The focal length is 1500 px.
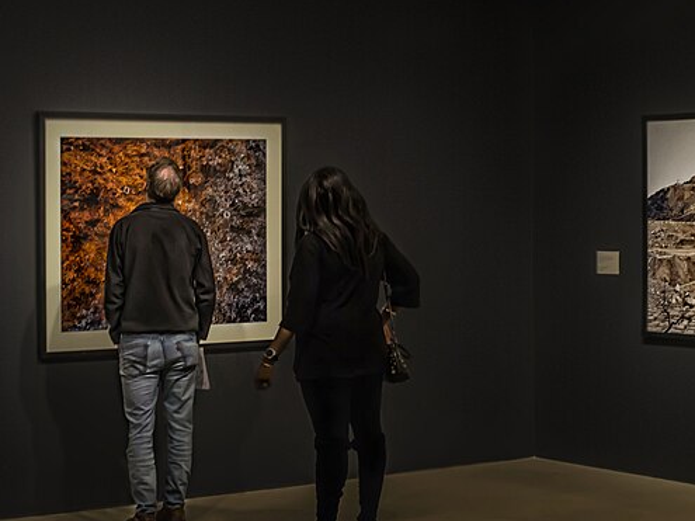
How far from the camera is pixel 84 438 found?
6.62m

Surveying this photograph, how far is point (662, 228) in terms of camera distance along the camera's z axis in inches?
286

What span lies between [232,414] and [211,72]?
1.60m

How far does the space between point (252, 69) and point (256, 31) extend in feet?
0.58

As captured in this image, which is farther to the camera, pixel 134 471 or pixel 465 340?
pixel 465 340

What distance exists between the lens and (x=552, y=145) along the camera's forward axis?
25.7 feet

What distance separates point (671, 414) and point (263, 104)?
8.13 ft

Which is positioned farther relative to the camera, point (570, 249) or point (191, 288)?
point (570, 249)

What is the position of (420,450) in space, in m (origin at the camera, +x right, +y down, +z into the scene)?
(0.37, 0.96, 7.59)

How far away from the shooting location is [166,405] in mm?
6259

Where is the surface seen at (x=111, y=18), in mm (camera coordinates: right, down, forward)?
(-1040, -1064, 6631)

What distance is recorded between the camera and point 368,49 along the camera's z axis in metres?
7.36

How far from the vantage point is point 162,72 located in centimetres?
677

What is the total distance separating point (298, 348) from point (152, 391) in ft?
2.84

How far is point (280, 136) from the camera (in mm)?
7071

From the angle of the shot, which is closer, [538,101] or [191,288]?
[191,288]

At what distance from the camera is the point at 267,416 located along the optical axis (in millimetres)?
7141

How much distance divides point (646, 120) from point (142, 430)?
293cm

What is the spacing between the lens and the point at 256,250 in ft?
23.0

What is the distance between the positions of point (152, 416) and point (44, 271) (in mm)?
849

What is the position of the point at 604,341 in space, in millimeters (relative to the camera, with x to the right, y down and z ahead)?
(1300, 412, 7583)
